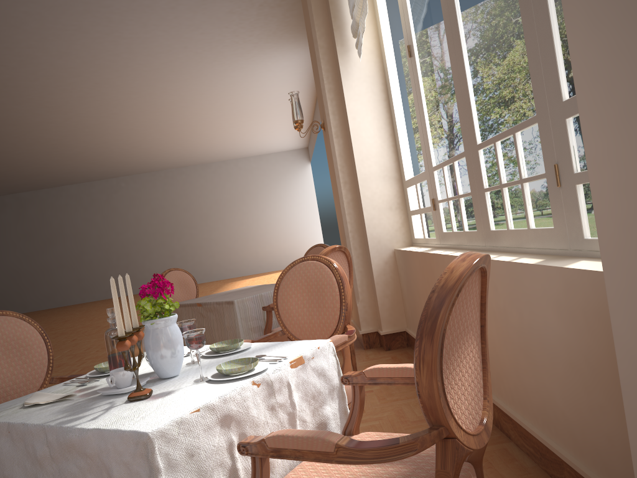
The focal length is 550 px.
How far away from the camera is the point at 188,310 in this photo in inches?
157

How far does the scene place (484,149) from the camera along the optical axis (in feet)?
8.42

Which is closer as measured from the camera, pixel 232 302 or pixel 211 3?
pixel 232 302

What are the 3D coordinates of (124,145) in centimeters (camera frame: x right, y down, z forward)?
(-490, -251, 1391)

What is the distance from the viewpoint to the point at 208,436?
1.26 m

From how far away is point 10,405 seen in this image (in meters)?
1.58

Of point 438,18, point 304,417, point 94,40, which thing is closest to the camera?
point 304,417

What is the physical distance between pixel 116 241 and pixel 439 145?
17.2 metres

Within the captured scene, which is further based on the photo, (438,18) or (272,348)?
(438,18)

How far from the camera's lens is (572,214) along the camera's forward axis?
1853 millimetres

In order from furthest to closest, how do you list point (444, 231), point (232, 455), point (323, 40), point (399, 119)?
point (323, 40) > point (399, 119) > point (444, 231) > point (232, 455)

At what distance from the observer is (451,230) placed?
3.32 m

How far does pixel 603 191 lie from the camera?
2.54ft

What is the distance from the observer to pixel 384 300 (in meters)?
4.42

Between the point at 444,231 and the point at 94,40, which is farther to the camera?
the point at 94,40

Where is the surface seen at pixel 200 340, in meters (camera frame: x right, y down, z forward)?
(-0.31, 0.25, 1.47)

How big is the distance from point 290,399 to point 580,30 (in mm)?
1148

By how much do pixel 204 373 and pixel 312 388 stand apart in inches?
12.6

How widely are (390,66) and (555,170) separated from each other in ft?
8.45

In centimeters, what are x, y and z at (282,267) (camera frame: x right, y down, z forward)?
(-125, 76, 1896)

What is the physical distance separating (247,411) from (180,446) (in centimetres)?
22

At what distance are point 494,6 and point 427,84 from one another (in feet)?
3.62

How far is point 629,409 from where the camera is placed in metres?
0.80
